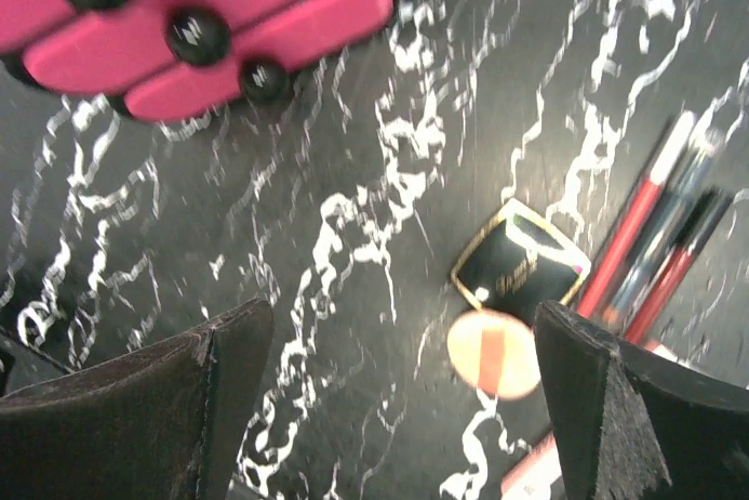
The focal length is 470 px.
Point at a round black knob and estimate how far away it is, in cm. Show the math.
Location: (199, 30)
Edges: (166, 37), (229, 37)
Size in pixels = 229 - 166 = 63 px
Actual size ≈ 2.8 cm
Distance = focal length · actual size / size in pixels = 470 · 2.8 / 63 = 20.9 cm
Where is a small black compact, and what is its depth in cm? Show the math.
Location: (520, 266)
Edges: (489, 309), (556, 227)
Size in pixels = √((556 - 489)² + (309 - 227)²) = 106 px
Actual size ≈ 6.1 cm
Distance = focal length · actual size / size in pixels = 470 · 6.1 / 106 = 27.0 cm
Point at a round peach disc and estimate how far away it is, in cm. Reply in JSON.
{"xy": [489, 341], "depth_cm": 26.8}
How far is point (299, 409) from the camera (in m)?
0.324
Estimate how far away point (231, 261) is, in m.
0.331
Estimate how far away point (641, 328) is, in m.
0.269
